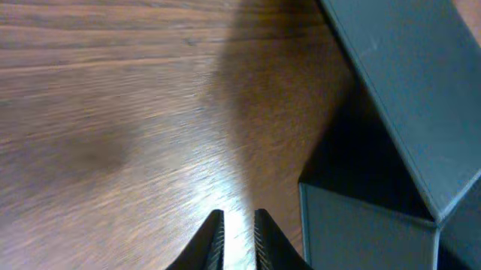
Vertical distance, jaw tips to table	42 mm.
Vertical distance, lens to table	116 mm.
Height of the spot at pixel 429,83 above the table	59 mm.
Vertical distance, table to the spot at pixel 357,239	46 mm.
